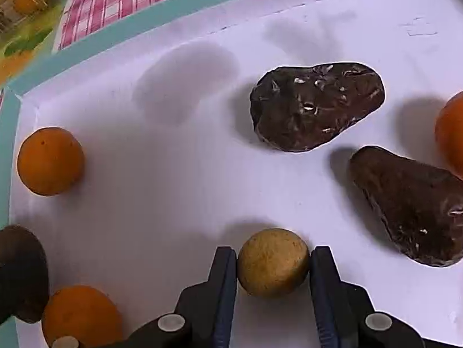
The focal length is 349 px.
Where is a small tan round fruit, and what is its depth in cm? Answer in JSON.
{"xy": [271, 262], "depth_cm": 11.2}
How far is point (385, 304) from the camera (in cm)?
12.1
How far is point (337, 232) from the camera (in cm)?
13.4
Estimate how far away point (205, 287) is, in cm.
9.5
